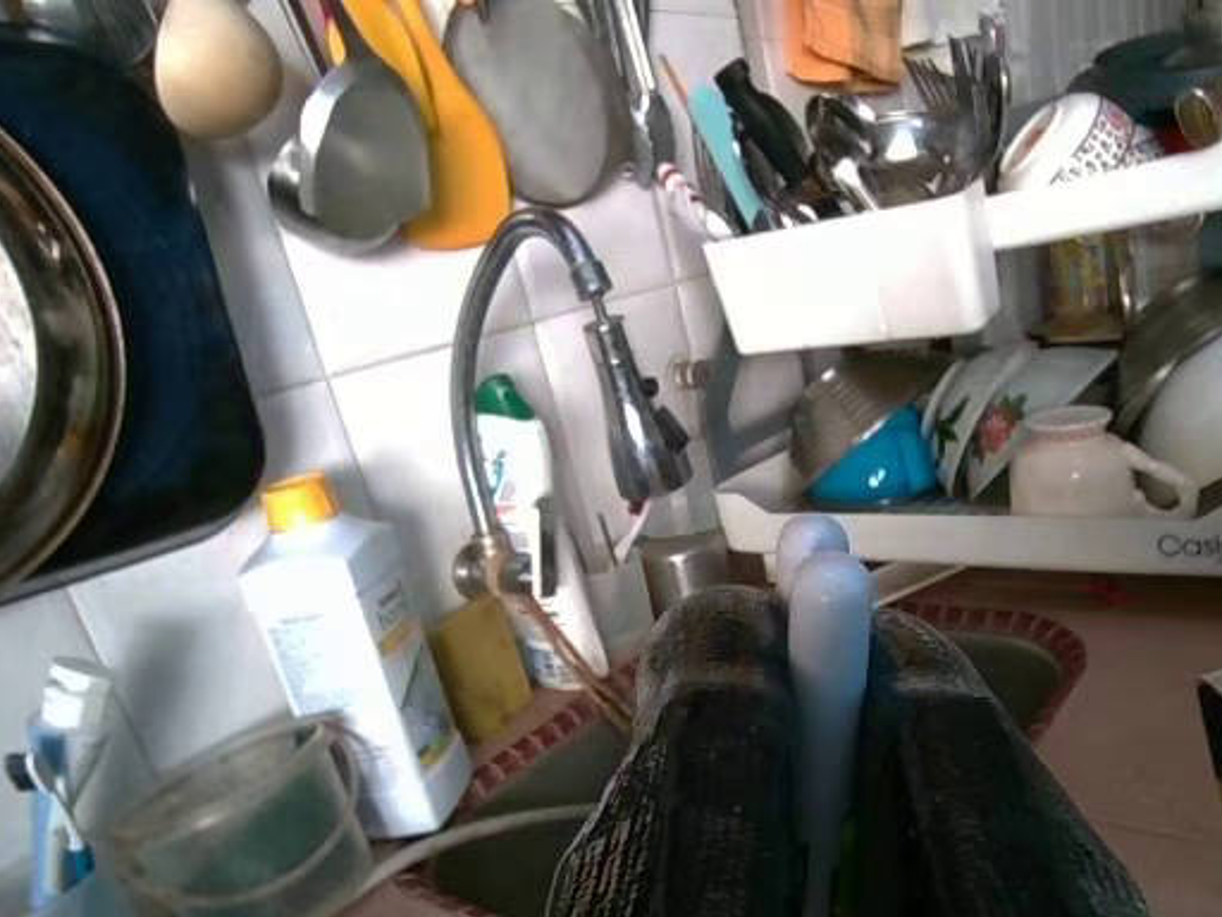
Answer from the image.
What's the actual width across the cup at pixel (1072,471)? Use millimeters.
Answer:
Around 102 mm
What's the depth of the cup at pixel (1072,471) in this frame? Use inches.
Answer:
Around 27.2 in
